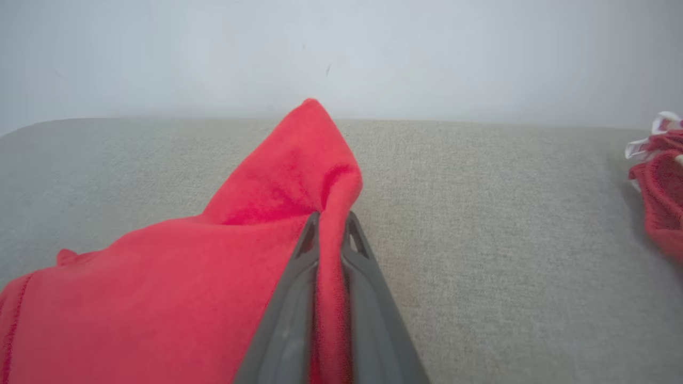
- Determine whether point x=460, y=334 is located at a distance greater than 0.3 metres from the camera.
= no
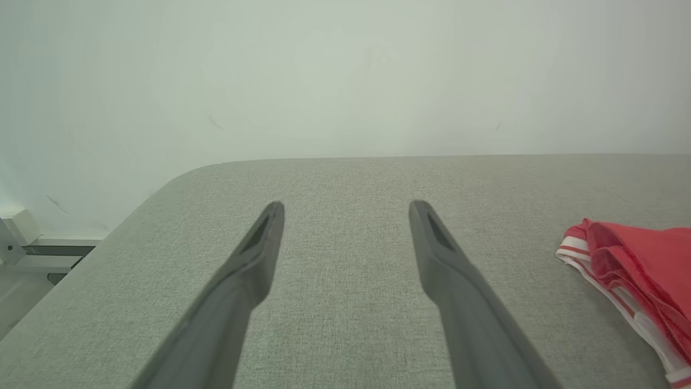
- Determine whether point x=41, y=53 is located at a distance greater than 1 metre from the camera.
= no
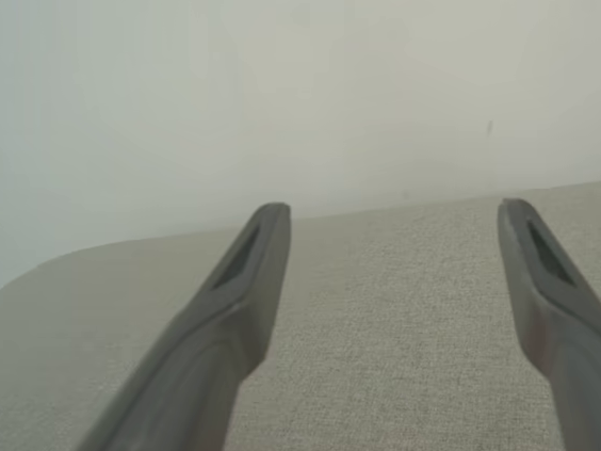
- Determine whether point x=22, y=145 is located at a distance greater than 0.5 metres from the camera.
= yes
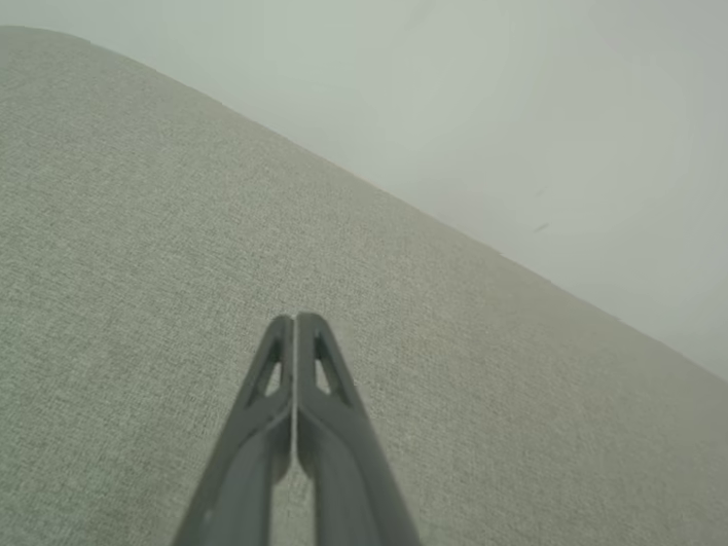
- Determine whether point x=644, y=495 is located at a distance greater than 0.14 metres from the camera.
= yes
